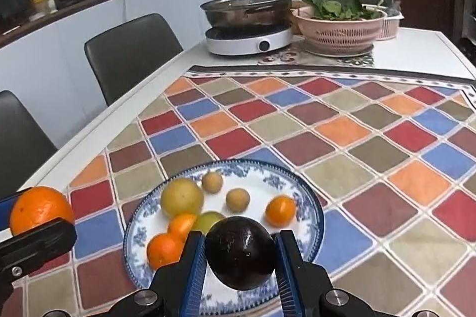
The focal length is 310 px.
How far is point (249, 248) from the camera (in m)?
0.107
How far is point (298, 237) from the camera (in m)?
0.299
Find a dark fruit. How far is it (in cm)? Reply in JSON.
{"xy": [242, 254], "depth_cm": 10.7}
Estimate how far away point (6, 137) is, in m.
0.702
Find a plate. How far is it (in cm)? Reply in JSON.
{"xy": [306, 213], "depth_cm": 32.1}
